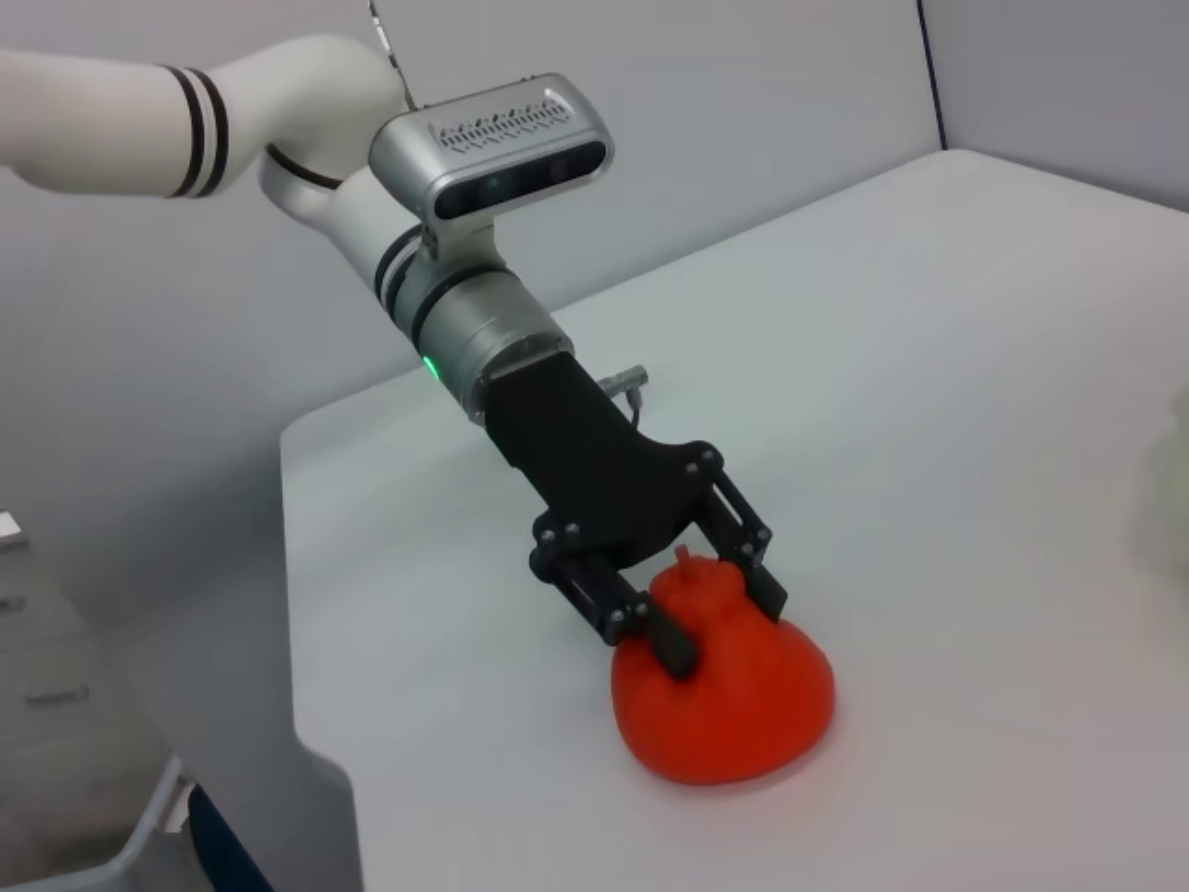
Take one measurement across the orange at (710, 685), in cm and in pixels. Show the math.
True size ≈ 7.4 cm
Edge pixels: (639, 759), (772, 622)
Apparent size = √((772 - 639)² + (759 - 622)²) = 191 px
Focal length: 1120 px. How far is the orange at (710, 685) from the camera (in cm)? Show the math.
Distance from the camera = focal length × true size / apparent size = 1120 × 7.4 / 191 = 43.4 cm
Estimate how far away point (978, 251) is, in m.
0.757
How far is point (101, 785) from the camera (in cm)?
174.5
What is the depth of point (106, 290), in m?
0.795
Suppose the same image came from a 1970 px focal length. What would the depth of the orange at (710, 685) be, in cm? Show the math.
Distance from the camera = focal length × true size / apparent size = 1970 × 7.4 / 191 = 76.3 cm
